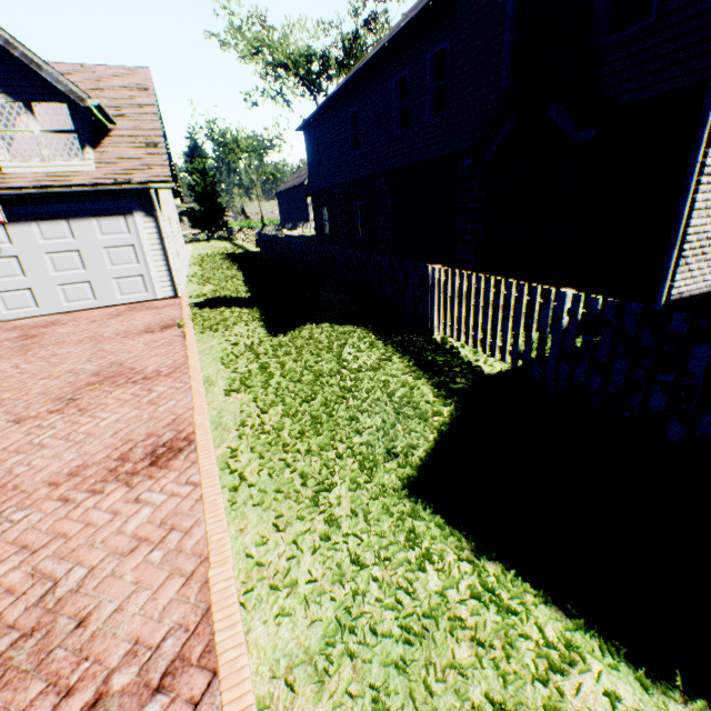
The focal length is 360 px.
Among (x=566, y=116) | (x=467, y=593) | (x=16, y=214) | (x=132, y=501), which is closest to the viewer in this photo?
(x=467, y=593)

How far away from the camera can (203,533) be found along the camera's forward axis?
3291mm

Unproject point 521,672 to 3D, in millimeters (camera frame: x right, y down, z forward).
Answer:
(1094, 2089, 2342)

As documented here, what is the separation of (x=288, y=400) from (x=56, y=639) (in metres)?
3.14

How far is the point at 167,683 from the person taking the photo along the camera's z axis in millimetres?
2312

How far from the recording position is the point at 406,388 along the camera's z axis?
5.28m

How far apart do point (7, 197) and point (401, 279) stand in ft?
35.7

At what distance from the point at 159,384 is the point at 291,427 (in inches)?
112

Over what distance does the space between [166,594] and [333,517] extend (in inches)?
58.1

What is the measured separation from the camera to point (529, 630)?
255 centimetres

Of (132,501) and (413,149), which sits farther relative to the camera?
(413,149)

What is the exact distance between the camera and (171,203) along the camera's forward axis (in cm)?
1670

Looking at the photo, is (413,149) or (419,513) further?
(413,149)

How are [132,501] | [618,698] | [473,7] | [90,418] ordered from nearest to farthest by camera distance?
[618,698], [132,501], [90,418], [473,7]

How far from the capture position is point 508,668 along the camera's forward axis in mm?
2365

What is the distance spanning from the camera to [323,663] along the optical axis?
242cm

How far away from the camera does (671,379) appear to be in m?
3.38

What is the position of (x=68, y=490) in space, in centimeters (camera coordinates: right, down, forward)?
(-312, 147, 386)

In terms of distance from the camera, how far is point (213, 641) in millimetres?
2516

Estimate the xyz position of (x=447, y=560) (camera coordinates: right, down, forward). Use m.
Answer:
(0.78, 1.75, 3.03)

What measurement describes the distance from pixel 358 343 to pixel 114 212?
9200mm

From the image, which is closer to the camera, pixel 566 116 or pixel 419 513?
pixel 419 513

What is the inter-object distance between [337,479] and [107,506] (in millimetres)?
2356
